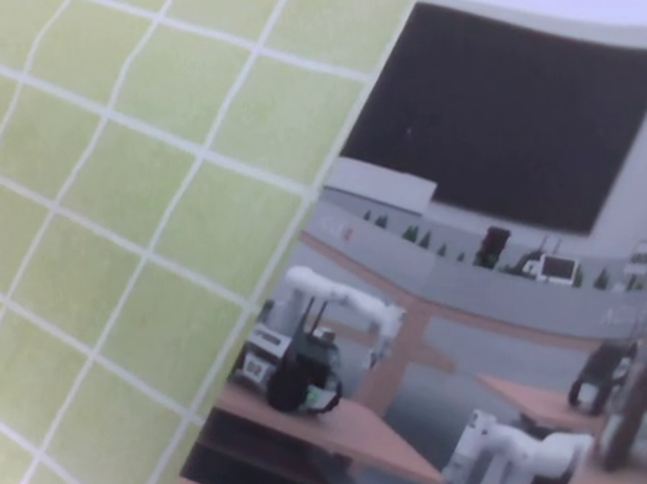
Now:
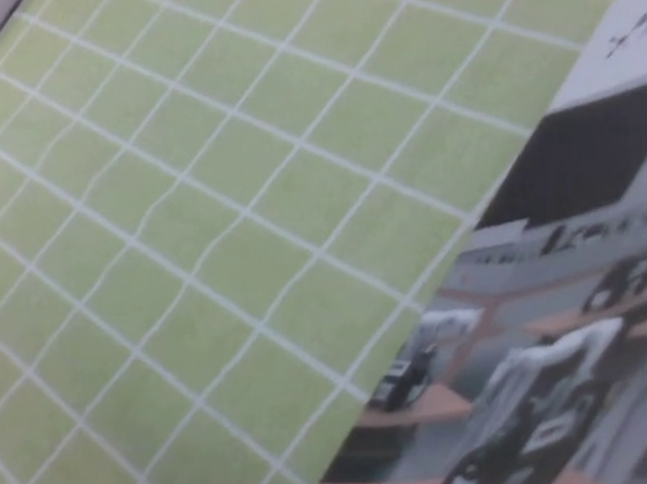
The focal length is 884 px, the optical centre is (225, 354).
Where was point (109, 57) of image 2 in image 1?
out of view
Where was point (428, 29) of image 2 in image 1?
out of view
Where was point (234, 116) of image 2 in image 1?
out of view
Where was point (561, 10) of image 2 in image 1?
out of view
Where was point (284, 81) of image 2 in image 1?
out of view
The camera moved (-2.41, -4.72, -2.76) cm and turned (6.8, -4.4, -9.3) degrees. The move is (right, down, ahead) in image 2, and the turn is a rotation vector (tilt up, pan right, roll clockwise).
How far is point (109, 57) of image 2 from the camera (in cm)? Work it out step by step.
Match in image 1: out of view, so can't triangulate
Estimated depth ≈ 45.7 cm
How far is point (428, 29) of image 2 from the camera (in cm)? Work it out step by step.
Match in image 1: out of view, so can't triangulate
Estimated depth ≈ 36.8 cm
